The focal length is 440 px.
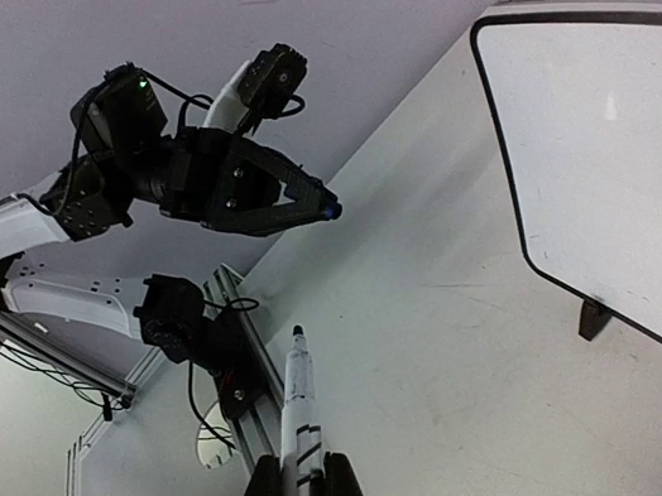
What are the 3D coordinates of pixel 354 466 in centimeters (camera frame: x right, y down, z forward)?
(2.3, 20.0, 36.6)

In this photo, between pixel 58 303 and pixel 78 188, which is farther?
pixel 58 303

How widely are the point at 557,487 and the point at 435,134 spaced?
472mm

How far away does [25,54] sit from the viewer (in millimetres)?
470

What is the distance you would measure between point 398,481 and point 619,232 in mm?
259

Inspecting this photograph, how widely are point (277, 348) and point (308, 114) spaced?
14.75 inches

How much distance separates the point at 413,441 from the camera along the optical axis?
346mm

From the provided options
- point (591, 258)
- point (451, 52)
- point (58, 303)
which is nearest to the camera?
point (591, 258)

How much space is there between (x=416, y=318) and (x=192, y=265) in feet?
1.395

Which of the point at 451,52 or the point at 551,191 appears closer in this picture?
the point at 551,191

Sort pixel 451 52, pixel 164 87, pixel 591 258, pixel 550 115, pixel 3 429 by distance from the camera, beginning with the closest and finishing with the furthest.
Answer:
pixel 550 115 < pixel 591 258 < pixel 164 87 < pixel 451 52 < pixel 3 429

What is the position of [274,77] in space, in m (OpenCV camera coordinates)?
(-0.040, -0.125, 0.300)

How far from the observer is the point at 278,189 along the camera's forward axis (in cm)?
31.9

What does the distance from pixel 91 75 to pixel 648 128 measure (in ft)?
2.101

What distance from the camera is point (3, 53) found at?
0.453m

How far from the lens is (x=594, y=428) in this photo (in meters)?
0.252

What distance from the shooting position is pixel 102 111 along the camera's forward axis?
0.288 metres

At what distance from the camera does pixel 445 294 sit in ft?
1.381

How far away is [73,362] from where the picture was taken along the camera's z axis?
65.9 centimetres

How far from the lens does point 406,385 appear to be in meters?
0.387

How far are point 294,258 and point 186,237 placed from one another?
188mm

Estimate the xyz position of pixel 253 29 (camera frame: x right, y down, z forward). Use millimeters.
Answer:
(-114, -332, 596)

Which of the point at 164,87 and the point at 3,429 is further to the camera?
the point at 3,429
